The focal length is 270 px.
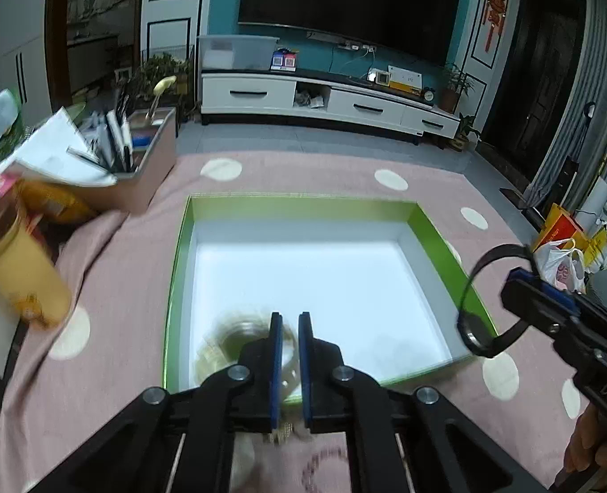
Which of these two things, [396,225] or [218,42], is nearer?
[396,225]

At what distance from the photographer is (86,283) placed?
23.7cm

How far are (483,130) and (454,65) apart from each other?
870 mm

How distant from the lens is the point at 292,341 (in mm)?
141

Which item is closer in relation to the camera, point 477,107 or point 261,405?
point 261,405

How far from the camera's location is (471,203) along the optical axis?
0.527 metres

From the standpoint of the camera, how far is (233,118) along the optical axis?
164.9cm

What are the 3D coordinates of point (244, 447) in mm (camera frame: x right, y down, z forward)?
(-44, 159, 169)

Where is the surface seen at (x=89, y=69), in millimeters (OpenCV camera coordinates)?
(-2312, -1989, 1810)

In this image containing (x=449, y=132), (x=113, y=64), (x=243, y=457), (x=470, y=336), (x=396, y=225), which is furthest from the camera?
(x=113, y=64)

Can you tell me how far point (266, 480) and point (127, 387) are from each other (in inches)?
5.55

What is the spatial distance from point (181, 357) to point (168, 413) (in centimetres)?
14.0

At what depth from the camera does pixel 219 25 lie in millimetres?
1356

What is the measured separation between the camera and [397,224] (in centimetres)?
34.7

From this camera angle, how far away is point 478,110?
2.078 metres

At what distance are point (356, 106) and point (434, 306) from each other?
1767 millimetres

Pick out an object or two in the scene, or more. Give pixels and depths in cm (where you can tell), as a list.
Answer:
- pink dotted cloth (120, 289): 24.6 cm
- open box (436, 235): 29.1 cm
- yellow bottle (22, 271)
- watch (478, 331): 14.4 cm
- bead ring (329, 480)
- pen organizer (142, 160): 32.1 cm

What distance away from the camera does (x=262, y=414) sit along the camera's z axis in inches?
2.53
